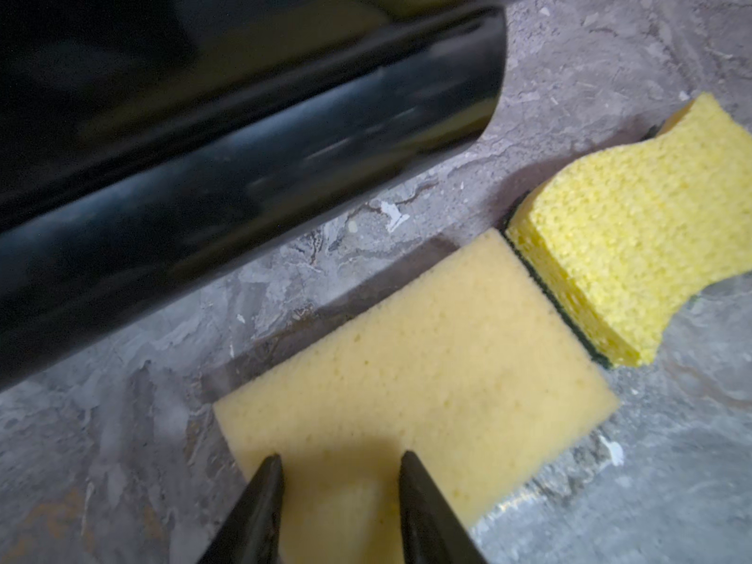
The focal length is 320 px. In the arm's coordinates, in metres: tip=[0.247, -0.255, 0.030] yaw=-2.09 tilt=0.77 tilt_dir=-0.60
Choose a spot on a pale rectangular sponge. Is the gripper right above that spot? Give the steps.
Pale rectangular sponge: at (423, 371)
Where the gripper would land: (340, 467)
Gap right in the image ~ 0.026 m
Gap up in the image ~ 0.027 m
Image right, in the arm's axes = (cos(yaw), sin(yaw)) = (cos(-2.09), sin(-2.09)) = (-0.496, -0.868)
Image up, in the arm's axes = (-sin(yaw), cos(yaw)) = (0.868, -0.496)
Move = gap right * image right + gap up * image up = 0.026 * (-0.496, -0.868) + 0.027 * (0.868, -0.496) = (0.011, -0.036) m
Goal = tip + move = (0.247, -0.255) + (0.011, -0.036) = (0.258, -0.291) m
Length of the move = sqrt(0.011**2 + (-0.036)**2) = 0.038 m
Lined up (within 0.02 m)? 0.038 >= 0.02, so no
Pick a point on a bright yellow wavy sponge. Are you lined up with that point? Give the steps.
Bright yellow wavy sponge: at (659, 224)
Where the gripper would land: (340, 467)
Gap right in the image ~ 0.122 m
Gap up in the image ~ 0.078 m
Image right, in the arm's axes = (cos(yaw), sin(yaw)) = (cos(-2.09), sin(-2.09)) = (-0.496, -0.868)
Image up, in the arm's axes = (-sin(yaw), cos(yaw)) = (0.868, -0.496)
Move = gap right * image right + gap up * image up = 0.122 * (-0.496, -0.868) + 0.078 * (0.868, -0.496) = (0.007, -0.145) m
Goal = tip + move = (0.247, -0.255) + (0.007, -0.145) = (0.254, -0.400) m
Length of the move = sqrt(0.007**2 + (-0.145)**2) = 0.145 m
Lined up (within 0.02 m)? 0.145 >= 0.02, so no
